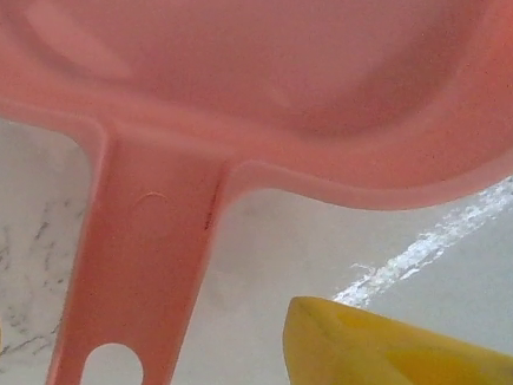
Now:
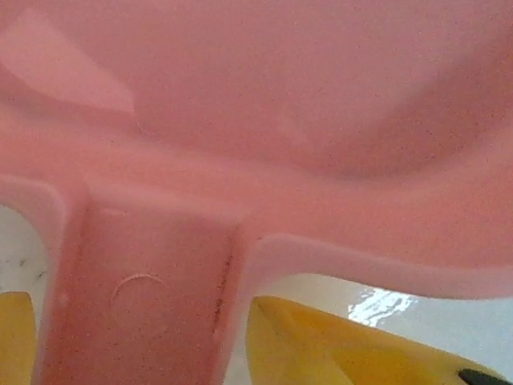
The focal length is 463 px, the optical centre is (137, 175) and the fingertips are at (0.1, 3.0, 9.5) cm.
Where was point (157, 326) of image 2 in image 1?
[164, 230]
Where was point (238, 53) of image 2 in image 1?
[234, 34]
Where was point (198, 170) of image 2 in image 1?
[200, 124]
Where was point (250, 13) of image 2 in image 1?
[244, 2]
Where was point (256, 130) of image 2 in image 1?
[246, 94]
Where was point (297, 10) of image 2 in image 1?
out of view
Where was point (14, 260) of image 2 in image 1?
[60, 201]
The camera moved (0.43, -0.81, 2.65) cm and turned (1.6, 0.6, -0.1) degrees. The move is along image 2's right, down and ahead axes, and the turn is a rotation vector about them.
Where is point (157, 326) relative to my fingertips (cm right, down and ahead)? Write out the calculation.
Same point in image 1: (164, 230)
Lens distortion: small
With the camera's turn undone = (164, 230) rotated by (-1.6, -0.6, 0.1) degrees = (159, 243)
Parallax in y = 243 - 326 = -83 px
Pixels from centre = 243 - 175 = 68 px
Depth = (focal length · move down - pixels from centre · move ahead) / parallax = (463 · (-0.81) - 68 · 2.65) / (-83) = (-375.03 - 180.2) / (-83) = -555.23 / (-83) = 6.7 cm
Right of the camera = (x - centre x) · depth / focal length = (157 - 137) · 6.7 / 463 = 0.3 cm
Down from the camera = (y - centre y) · depth / focal length = (326 - 175) · 6.7 / 463 = 2.2 cm
From the fingertips = (right, down, depth) - fingertips = (0.3, 2.2, 6.7) - (0.1, 3.0, 9.5) = (0.2, -0.8, -2.8) cm
Between the fingers? no
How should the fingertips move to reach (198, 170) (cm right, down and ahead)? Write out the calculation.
Same point in image 1: (200, 124)
Lens distortion: small
With the camera's turn undone = (200, 124) rotated by (-1.6, -0.6, 0.1) degrees = (195, 137)
Parallax in y = 137 - 170 = -33 px
Pixels from centre = 137 - 175 = -38 px
Depth = (focal length · move down - pixels from centre · move ahead) / parallax = (463 · (-0.81) - (-38) · 2.65) / (-33) = (-375.03 - (-100.7)) / (-33) = -274.33 / (-33) = 8.3 cm
Right of the camera = (x - centre x) · depth / focal length = (198 - 137) · 8.3 / 463 = 1.1 cm
Down from the camera = (y - centre y) · depth / focal length = (170 - 175) · 8.3 / 463 = -0.1 cm
From the fingertips = (right, down, depth) - fingertips = (1.1, -0.1, 8.3) - (0.1, 3.0, 9.5) = (1.0, -3.1, -1.2) cm
Between the fingers? no
